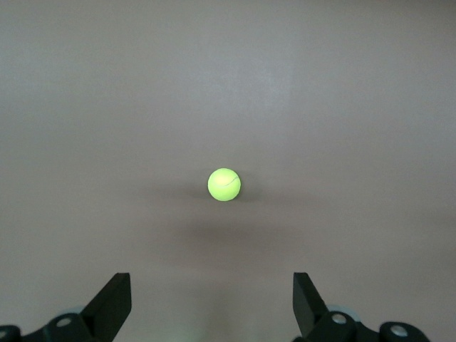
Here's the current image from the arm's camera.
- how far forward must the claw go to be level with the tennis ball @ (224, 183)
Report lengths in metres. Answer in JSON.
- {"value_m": 0.369}
